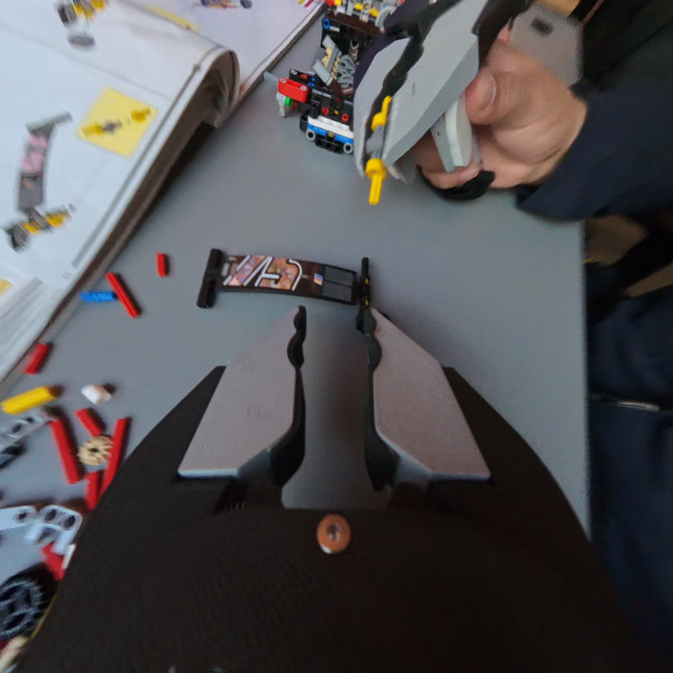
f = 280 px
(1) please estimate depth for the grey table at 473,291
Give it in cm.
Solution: Maybe 21.4 centimeters.
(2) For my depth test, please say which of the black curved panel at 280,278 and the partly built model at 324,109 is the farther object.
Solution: the partly built model
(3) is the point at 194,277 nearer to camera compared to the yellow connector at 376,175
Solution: nope
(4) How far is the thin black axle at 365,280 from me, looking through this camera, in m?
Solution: About 0.187 meters from the camera.
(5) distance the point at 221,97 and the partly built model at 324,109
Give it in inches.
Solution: Roughly 3.1 inches.
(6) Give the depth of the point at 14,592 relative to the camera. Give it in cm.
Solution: Around 10.9 centimeters.
